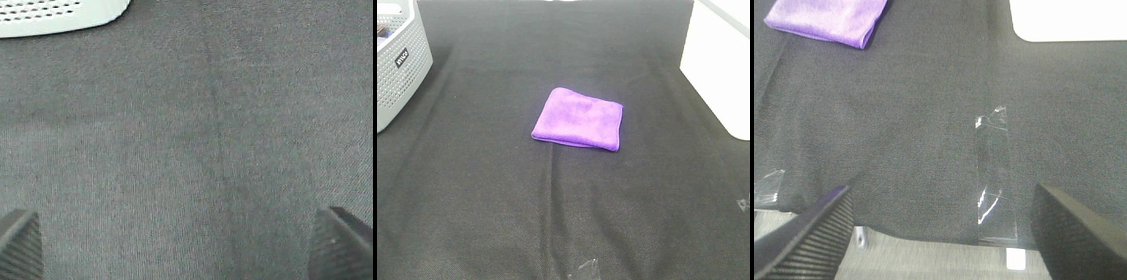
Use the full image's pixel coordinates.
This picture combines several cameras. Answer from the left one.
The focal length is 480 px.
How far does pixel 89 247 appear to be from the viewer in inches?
15.85

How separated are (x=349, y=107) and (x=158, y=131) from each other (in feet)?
0.576

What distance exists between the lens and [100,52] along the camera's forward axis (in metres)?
0.499

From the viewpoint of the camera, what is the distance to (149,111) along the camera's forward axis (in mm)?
461

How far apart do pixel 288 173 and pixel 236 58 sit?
0.132 metres

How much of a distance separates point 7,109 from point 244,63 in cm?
23.9

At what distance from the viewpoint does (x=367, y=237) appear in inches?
4.02

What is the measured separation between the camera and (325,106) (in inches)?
17.57

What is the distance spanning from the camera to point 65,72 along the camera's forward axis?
0.491 m

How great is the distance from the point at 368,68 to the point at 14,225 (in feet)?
1.386

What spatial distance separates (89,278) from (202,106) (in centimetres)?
18.2

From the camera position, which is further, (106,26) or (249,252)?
(106,26)

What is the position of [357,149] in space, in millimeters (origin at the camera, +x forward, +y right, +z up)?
(424, 147, -8)

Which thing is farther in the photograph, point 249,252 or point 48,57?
point 48,57

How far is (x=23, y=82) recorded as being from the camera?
0.490 meters

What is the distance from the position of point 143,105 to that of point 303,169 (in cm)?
16.0

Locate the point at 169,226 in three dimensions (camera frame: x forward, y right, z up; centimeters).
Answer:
(40.6, -1.4, -7.2)

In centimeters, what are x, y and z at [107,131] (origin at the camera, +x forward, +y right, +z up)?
(45.4, -7.5, 0.8)

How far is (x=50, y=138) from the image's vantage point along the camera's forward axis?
456 mm

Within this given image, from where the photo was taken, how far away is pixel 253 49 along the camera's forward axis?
483 mm
